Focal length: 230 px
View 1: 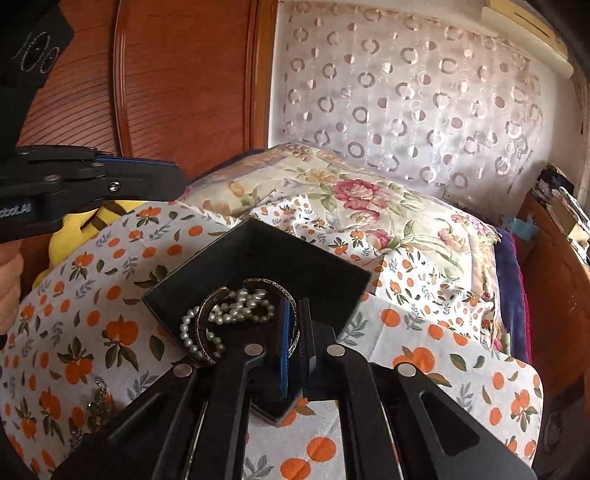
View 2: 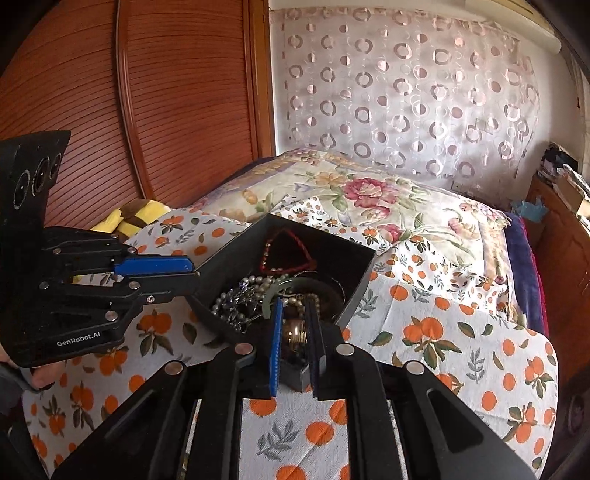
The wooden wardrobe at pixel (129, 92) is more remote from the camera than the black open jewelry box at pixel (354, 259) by 29.2 cm.
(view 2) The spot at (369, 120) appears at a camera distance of 160.1 cm.
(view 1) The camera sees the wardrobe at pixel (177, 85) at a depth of 63.8 cm.
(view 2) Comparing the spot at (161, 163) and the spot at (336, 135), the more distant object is the spot at (336, 135).
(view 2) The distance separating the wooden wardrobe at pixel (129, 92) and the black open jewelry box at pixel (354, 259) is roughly 89.6 cm.
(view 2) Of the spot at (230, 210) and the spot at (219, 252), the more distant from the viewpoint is the spot at (230, 210).
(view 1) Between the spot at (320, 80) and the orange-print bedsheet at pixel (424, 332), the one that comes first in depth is the orange-print bedsheet at pixel (424, 332).
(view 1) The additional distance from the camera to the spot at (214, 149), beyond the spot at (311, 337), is 90.6 cm.
